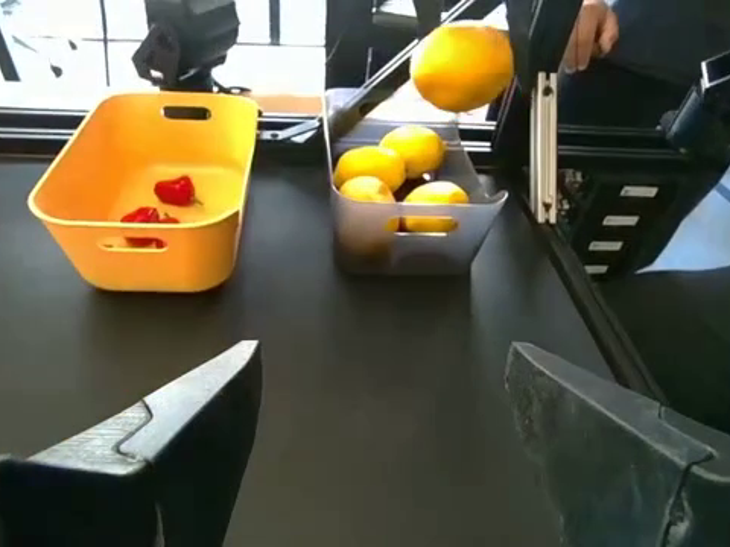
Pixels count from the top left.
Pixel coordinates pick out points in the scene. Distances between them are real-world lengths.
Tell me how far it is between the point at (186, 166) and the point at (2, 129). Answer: 8.2 inches
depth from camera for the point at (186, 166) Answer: 19.2 inches
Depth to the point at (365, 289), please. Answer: 15.9 inches
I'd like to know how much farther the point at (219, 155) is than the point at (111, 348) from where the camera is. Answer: 5.9 inches
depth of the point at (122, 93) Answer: 17.4 inches
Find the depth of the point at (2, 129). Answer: 19.7 inches
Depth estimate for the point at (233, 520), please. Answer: 10.5 inches
